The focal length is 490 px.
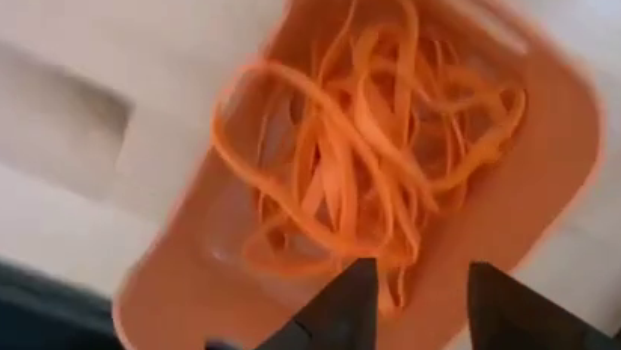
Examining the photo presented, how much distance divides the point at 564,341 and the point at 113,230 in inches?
7.63

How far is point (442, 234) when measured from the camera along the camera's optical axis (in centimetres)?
18.2

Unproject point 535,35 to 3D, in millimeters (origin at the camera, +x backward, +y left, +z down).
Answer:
(-119, -58, -36)

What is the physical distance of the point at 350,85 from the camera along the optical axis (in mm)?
158

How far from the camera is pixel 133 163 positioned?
0.206 metres

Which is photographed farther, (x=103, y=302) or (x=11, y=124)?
(x=103, y=302)

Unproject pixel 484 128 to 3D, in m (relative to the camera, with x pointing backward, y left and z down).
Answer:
(-0.178, -0.066, -0.017)

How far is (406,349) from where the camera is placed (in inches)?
6.84

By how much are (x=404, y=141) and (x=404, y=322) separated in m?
0.070

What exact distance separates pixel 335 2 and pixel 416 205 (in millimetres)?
75

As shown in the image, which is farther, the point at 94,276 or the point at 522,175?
the point at 94,276

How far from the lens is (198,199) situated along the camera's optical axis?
0.182 metres

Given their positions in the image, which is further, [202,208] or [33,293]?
[33,293]

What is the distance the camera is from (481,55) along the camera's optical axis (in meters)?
0.165

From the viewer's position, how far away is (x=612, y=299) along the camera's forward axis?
21.5cm

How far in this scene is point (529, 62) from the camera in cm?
13.7

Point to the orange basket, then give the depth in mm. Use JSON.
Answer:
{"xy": [537, 207], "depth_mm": 145}

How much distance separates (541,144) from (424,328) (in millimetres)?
77
